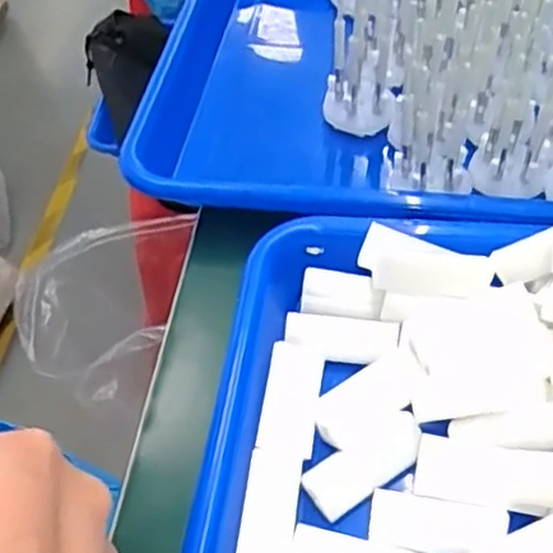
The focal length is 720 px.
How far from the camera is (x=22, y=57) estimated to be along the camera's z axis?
6.941ft

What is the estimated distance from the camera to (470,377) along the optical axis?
257mm

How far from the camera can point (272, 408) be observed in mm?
266

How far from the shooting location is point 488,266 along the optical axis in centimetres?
27.7

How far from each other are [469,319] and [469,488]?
65 millimetres

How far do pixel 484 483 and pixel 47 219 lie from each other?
4.565 ft

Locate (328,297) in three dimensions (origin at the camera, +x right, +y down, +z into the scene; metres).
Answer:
(0.023, 0.010, 0.300)

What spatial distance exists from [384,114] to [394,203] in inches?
3.14

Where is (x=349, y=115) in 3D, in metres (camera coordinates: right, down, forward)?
(0.040, -0.082, 0.382)

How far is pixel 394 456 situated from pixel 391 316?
57mm

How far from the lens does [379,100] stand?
14.58 inches

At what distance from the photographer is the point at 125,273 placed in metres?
0.977

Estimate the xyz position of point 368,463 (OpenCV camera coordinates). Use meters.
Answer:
(0.034, 0.068, 0.253)

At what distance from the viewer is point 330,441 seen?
25.9cm

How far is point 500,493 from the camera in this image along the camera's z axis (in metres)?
0.233

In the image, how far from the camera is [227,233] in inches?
14.56
